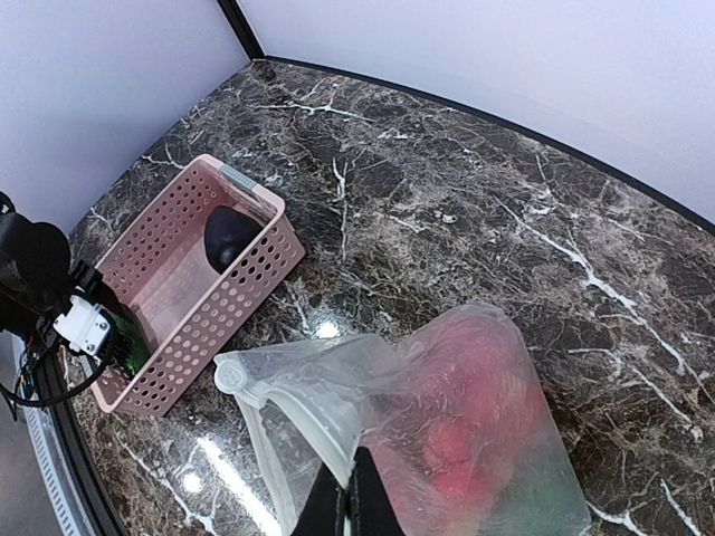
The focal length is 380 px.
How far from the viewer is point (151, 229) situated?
1.569 ft

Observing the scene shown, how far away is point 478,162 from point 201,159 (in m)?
0.360

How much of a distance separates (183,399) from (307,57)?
2.234 ft

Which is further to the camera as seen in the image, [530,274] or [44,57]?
[44,57]

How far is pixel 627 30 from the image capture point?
0.840 feet

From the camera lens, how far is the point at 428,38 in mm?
470

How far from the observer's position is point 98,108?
2.118ft

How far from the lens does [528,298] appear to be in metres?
0.342

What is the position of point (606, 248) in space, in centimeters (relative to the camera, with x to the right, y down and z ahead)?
(27.0, -2.1, 33.7)

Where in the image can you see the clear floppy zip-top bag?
(480, 402)

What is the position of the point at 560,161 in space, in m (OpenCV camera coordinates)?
(0.260, -0.131, 0.406)

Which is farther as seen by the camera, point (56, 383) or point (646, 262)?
point (56, 383)

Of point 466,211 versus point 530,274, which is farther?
point 466,211

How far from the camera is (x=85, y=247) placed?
2.068 feet

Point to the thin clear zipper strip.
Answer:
(285, 408)

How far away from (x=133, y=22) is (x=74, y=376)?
0.692 m

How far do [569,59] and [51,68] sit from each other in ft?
2.852

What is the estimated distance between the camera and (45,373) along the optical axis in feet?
1.632

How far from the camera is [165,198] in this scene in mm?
474
